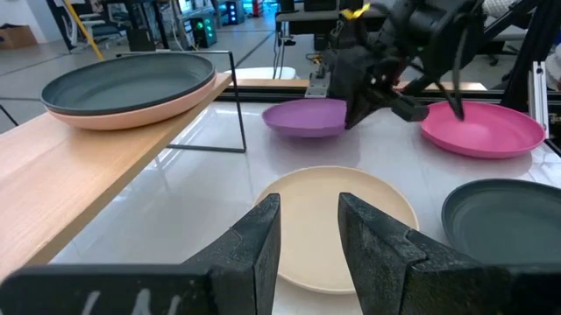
measured depth of point (313, 14)	39.2 in
measured depth of point (174, 256)	13.9 in
measured depth of point (295, 118)	23.8 in
measured depth of point (67, 196)	8.9 in
measured depth of point (373, 73)	15.1 in
measured depth of point (31, 181)	9.6 in
point (68, 130) depth	12.5 in
